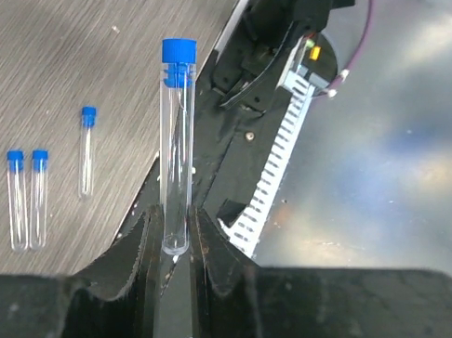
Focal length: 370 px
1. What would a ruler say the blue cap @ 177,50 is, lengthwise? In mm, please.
13 millimeters
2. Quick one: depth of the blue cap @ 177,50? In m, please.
0.128 meters
